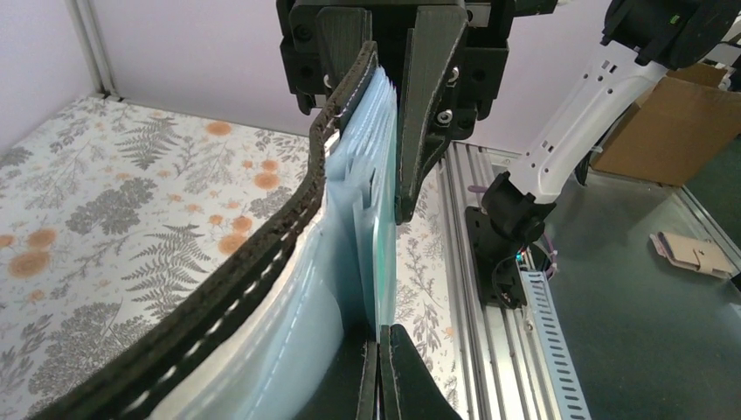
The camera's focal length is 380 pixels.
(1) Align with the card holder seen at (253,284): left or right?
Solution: left
